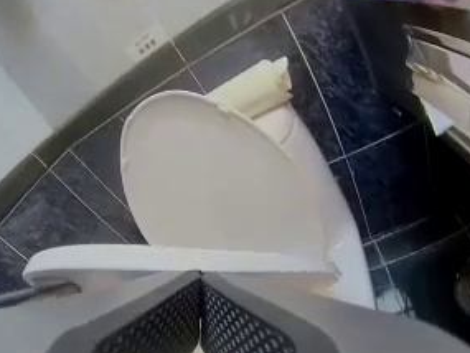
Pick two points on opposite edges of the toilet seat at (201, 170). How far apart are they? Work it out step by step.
Actual size ~ 32.6 cm
Edges: (121, 164), (305, 178)
Size in pixels = sqrt((305 - 121)**2 + (178 - 164)**2) = 185 px
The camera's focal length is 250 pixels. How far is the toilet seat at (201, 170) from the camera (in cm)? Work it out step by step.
Distance from the camera = focal length * actual size / size in pixels = 250 * 32.6 / 185 = 44.1 cm
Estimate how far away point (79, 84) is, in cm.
59.3
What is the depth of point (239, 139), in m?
0.382
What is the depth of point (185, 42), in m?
0.506
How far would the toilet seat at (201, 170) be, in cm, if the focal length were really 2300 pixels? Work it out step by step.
Distance from the camera = focal length * actual size / size in pixels = 2300 * 32.6 / 185 = 405.3 cm
